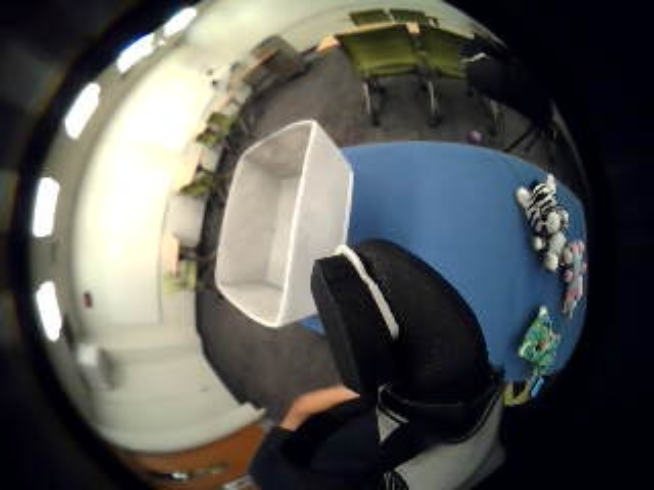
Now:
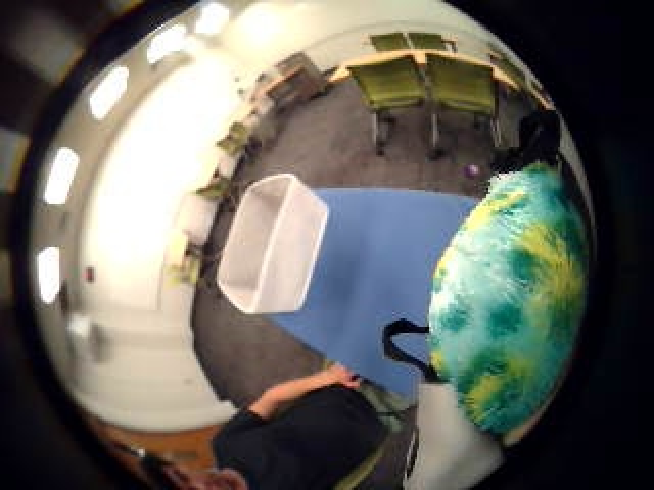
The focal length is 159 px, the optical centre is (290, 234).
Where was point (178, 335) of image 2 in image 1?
[186, 344]
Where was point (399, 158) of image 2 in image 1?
[397, 127]
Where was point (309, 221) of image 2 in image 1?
[339, 192]
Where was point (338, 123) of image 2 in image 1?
[323, 100]
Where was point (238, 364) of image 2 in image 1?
[252, 364]
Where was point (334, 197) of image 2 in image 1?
[358, 162]
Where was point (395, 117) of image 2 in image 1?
[385, 88]
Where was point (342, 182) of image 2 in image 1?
hidden
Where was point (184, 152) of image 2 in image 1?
[163, 151]
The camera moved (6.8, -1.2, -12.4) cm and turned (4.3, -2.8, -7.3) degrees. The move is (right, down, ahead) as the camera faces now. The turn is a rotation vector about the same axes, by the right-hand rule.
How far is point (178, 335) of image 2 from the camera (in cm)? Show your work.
In image 1: (186, 344)
Lens distortion: too large to triangulate
Estimated depth: about 252.3 cm
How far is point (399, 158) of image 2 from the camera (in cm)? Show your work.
In image 1: (397, 127)
Lens distortion: too large to triangulate
Estimated depth: about 115.2 cm
